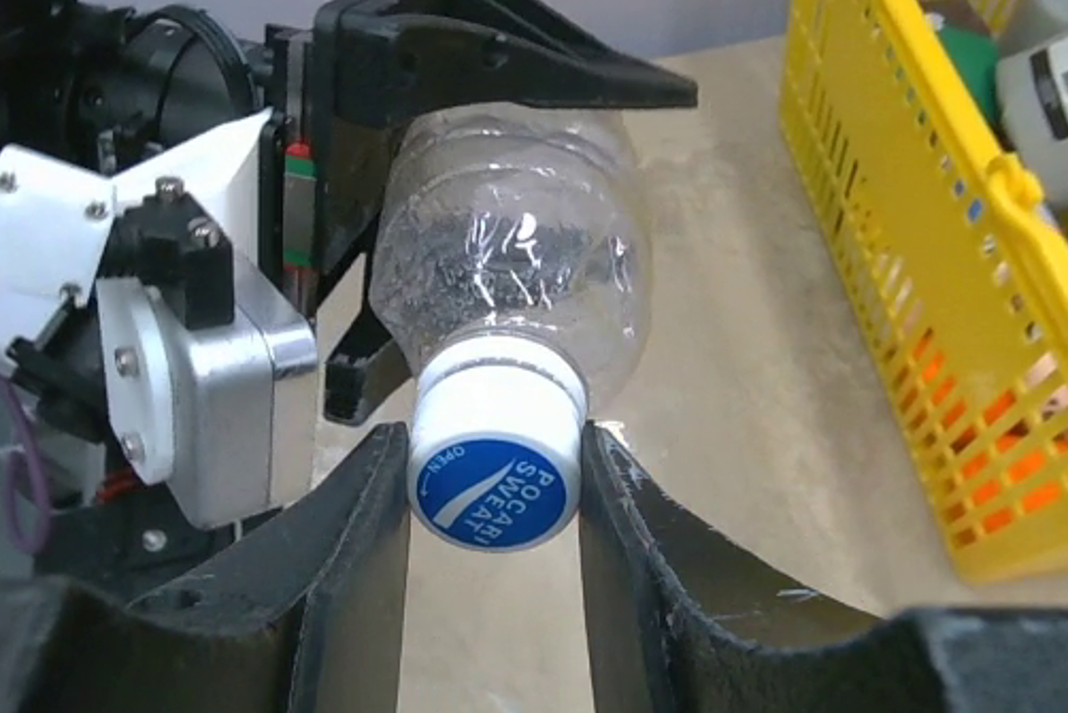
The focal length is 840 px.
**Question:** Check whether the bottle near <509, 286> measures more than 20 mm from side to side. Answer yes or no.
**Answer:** Yes.

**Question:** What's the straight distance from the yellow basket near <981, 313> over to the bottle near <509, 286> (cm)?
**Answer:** 32.0

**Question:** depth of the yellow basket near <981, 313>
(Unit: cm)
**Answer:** 39.4

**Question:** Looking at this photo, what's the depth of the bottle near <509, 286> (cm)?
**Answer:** 16.8

